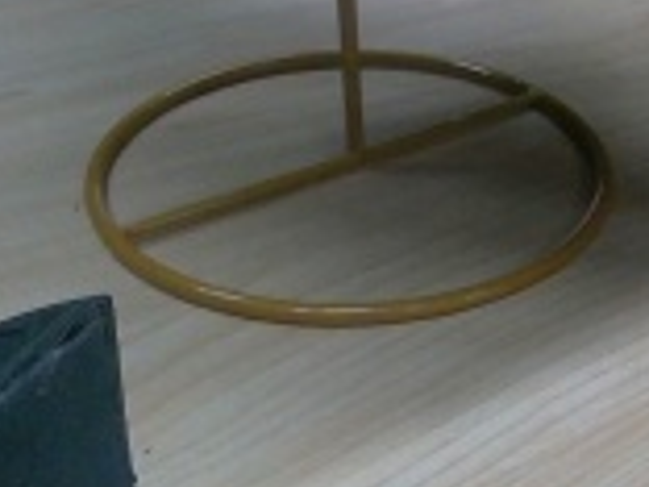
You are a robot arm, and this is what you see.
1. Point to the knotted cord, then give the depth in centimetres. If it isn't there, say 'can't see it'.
can't see it
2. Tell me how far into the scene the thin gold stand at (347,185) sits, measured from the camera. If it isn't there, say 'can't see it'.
28.2 cm.
